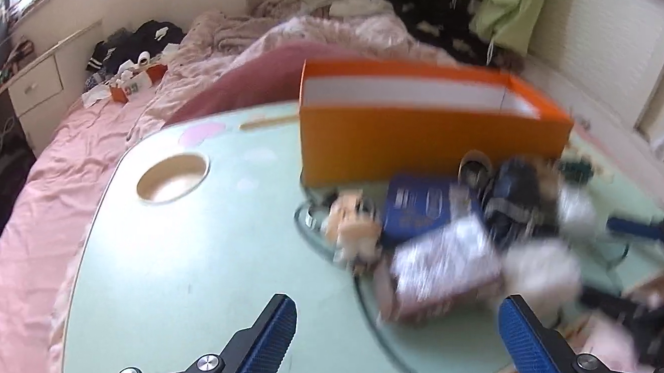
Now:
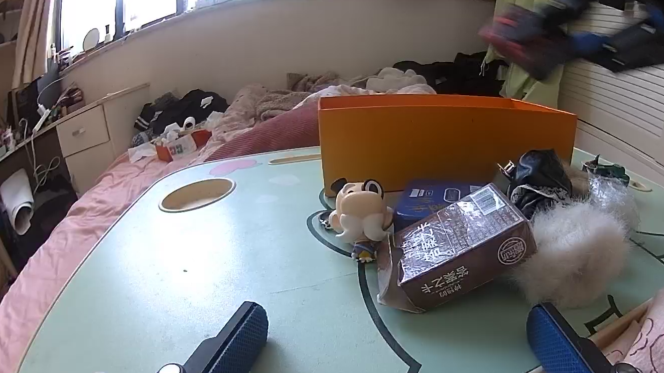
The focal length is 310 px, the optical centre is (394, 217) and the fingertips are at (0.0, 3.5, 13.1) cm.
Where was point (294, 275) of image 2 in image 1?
[294, 287]
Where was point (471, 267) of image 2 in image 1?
[456, 301]
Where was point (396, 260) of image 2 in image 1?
[393, 290]
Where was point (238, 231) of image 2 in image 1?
[226, 233]
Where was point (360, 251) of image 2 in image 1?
[355, 266]
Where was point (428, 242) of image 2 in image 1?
[420, 274]
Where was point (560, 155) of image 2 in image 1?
[536, 154]
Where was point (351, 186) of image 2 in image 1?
[343, 203]
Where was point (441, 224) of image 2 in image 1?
[431, 257]
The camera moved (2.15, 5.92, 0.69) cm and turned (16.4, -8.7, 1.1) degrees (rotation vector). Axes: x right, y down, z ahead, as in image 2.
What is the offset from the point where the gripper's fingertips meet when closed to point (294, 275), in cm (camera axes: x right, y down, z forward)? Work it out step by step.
Same point in image 1: (294, 287)
Lens distortion: small
With the camera's turn undone = (294, 287) rotated by (-16.4, 8.7, -1.1) degrees = (338, 387)
Shift in y = 387 − 275 = 112 px
Pixels from centre = 387 − 217 = 170 px
Depth = (focal length × move down − pixels from centre × move ahead) ÷ shift = (310 × 5.92 − 170 × 0.69) ÷ 112 = (1835.2 − 117.3) ÷ 112 = 1717.9 ÷ 112 = 15.3 cm
Right of the camera ≈ -5.3 cm
Down from the camera ≈ 3.0 cm
From the fingertips = (right, down, depth) − fingertips = (-5.3, 3.0, 15.3) − (0.0, 3.5, 13.1) = (-5.3, -0.5, 2.2) cm
Between the fingers? no
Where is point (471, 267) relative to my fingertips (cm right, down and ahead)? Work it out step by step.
Same point in image 1: (456, 301)
Lens distortion: small
With the camera's turn undone = (456, 301) rotated by (-16.4, 8.7, -1.1) degrees = (522, 413)
Shift in y = 413 − 267 = 146 px
Pixels from centre = 413 − 217 = 196 px
Depth = (focal length × move down − pixels from centre × move ahead) ÷ shift = (310 × 5.92 − 196 × 0.69) ÷ 146 = (1835.2 − 135.24) ÷ 146 = 1699.96 ÷ 146 = 11.6 cm
Right of the camera = (x − centre x) × depth ÷ focal length = (471 − 394) × 11.6 ÷ 310 = 2.9 cm
Down from the camera = (y − centre y) × depth ÷ focal length = (267 − 217) × 11.6 ÷ 310 = 1.9 cm
From the fingertips = (right, down, depth) − fingertips = (2.9, 1.9, 11.6) − (0.0, 3.5, 13.1) = (2.9, -1.6, -1.5) cm
Between the fingers? no
